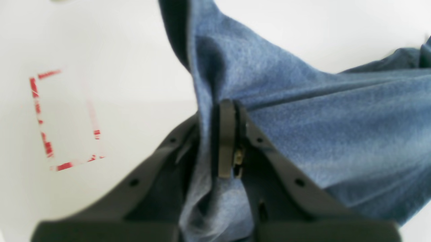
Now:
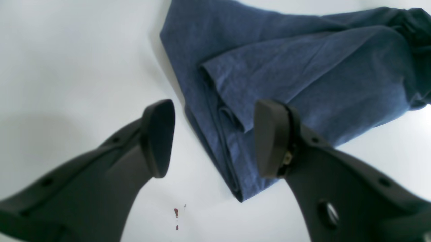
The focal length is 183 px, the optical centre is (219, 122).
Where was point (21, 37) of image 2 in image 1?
[157, 102]
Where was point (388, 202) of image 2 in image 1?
on the gripper
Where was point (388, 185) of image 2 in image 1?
on the gripper
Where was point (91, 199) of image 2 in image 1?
on the gripper
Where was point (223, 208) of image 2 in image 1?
hidden
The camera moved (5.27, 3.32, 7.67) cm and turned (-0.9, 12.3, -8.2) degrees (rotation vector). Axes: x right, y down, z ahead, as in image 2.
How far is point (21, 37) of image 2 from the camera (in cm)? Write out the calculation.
Match in image 1: (157, 102)
Lens distortion: too large to triangulate
Estimated depth ≈ 18.1 cm
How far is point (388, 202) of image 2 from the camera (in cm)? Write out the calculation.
Match in image 1: it moves with the camera, so can't triangulate
Estimated depth ≈ 4.8 cm
